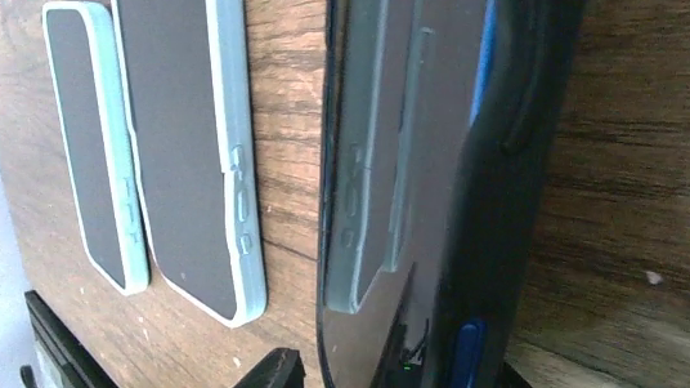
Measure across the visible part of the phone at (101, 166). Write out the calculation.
Actual span ≈ 15.1 cm
Edge pixels: (74, 2), (122, 293)
Span in the image = sqrt((122 - 74)^2 + (293 - 2)^2) = 295 px
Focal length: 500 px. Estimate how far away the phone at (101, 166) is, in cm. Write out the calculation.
Distance = focal length * actual span / span in the image = 500 * 15.1 / 295 = 25.6 cm
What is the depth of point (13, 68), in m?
0.41
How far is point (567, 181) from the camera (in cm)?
9.3
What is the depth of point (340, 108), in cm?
11.9
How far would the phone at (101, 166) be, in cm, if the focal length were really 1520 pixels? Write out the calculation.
Distance = focal length * actual span / span in the image = 1520 * 15.1 / 295 = 77.8 cm
